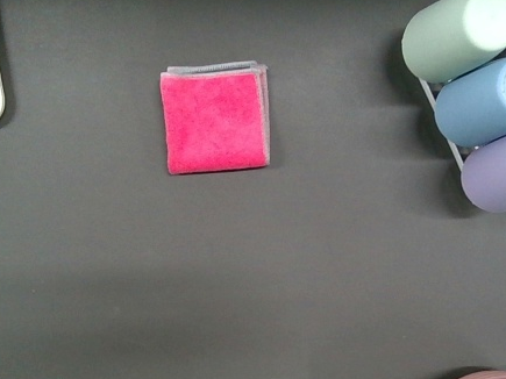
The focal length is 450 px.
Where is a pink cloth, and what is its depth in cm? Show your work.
Position in the image: (216, 115)
Endpoints: (212, 66), (220, 170)
Apparent size = √((220 − 212)² + (170 − 66)²) = 104 px
True size ≈ 12.2 cm
Depth = focal length × true size ÷ apparent size = 450 × 12.2 ÷ 104 = 52.8 cm
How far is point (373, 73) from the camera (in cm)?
53.3
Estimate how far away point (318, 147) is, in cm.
55.0
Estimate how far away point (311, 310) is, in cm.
59.3
